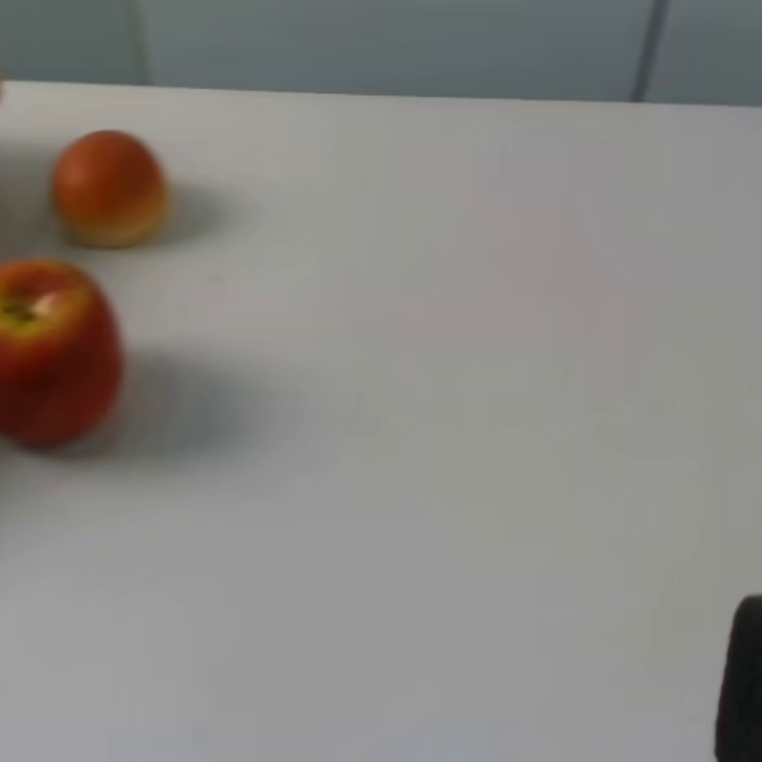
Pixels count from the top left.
How far does the hand need to go straight ahead to be even with the red apple, in mm? Roughly is fine. Return JSON.
Answer: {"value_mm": 300}
For the red apple, what's the left/right correction for the gripper, in mm? Roughly is fine. Return JSON. Count right as positive.
Answer: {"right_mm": -122}
